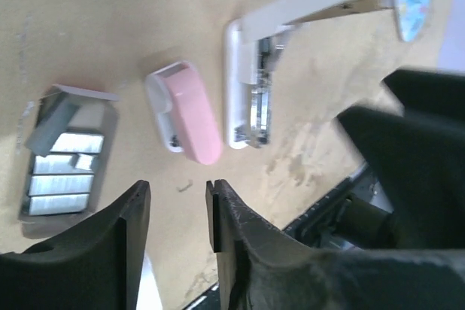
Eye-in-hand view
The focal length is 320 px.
> If we only count the gripper's forward direction, how far is the pink stapler @ (176, 92) from the fingertips? Answer in a sentence.
Moving straight along its axis, the tool tip reaches the level of the pink stapler @ (176, 92) after 64 millimetres.
> Left/right offset of the pink stapler @ (176, 92) with respect to the end effector? Answer in a sentence.
The left/right gap between the gripper fingers and the pink stapler @ (176, 92) measures 6 millimetres left.
